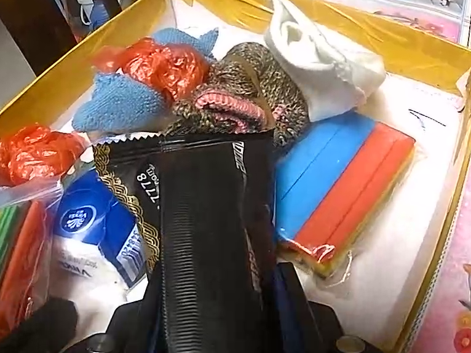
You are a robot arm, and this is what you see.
I'm about to grab the coloured sponge pack at pixel (343, 167). How wide is it, in mm? No need to be exact. Number only. 46
Say the depth of the coloured sponge pack at pixel (343, 167). Report lengths in mm. No need to be exact. Number only. 159
